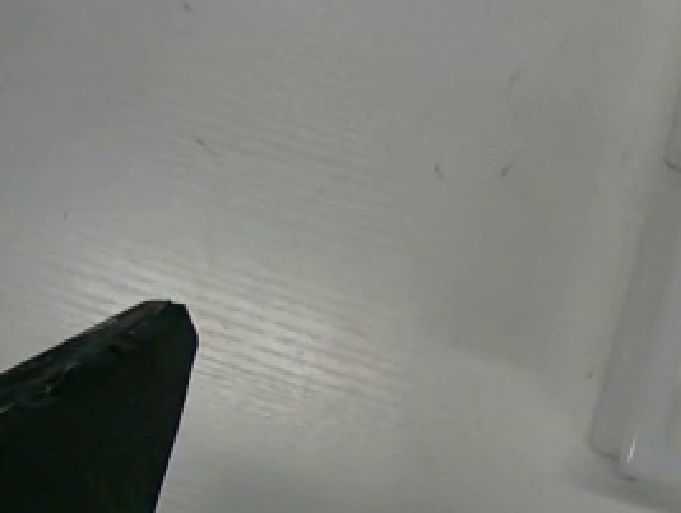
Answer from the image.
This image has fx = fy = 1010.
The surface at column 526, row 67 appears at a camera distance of 15.9 inches.
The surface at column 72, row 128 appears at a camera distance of 15.4 inches.
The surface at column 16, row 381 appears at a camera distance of 4.6 inches.
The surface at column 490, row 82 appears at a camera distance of 15.8 inches.
